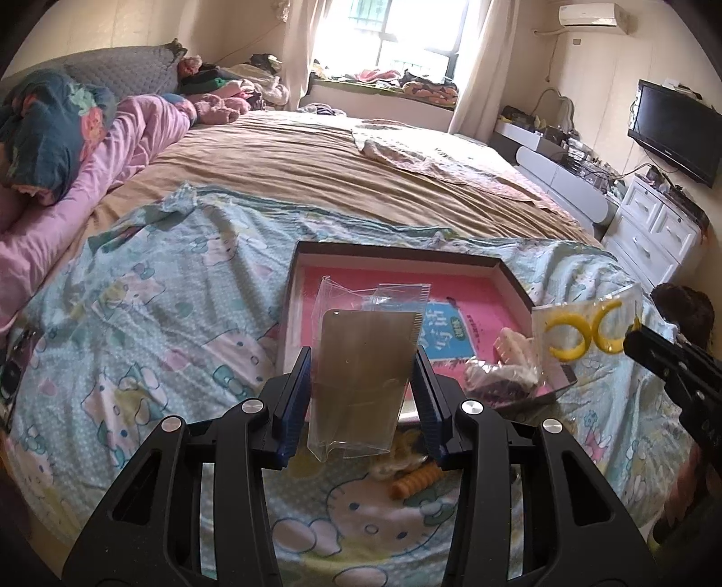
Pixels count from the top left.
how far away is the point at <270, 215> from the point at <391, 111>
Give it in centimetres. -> 251.9
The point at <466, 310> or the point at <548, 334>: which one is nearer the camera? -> point at <548, 334>
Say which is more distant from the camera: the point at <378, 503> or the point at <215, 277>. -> point at <215, 277>
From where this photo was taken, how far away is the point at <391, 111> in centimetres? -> 232.9
